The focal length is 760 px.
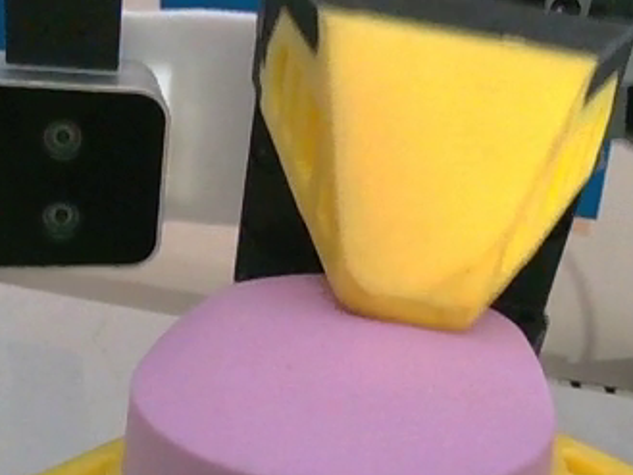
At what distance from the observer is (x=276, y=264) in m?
0.165

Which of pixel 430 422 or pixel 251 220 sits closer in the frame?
pixel 430 422

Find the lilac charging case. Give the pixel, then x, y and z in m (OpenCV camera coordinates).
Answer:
(337, 412), at (0.002, 0.014, 0.061)

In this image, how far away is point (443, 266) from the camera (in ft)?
0.262

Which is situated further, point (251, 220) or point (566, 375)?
point (566, 375)

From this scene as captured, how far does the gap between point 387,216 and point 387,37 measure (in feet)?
0.073

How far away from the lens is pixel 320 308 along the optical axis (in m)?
0.083

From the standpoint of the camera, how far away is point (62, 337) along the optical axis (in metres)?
0.687

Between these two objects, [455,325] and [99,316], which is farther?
[99,316]

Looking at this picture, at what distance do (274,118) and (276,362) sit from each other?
0.057 metres

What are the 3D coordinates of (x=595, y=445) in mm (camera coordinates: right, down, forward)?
(212, 158, 579)

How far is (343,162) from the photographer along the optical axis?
0.083 meters

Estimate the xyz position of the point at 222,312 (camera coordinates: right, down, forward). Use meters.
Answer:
(-0.010, 0.008, 0.078)

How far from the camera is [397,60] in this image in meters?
0.087

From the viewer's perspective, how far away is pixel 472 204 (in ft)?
0.268

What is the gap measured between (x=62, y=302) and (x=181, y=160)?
61.8 centimetres

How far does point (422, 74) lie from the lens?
0.086 metres
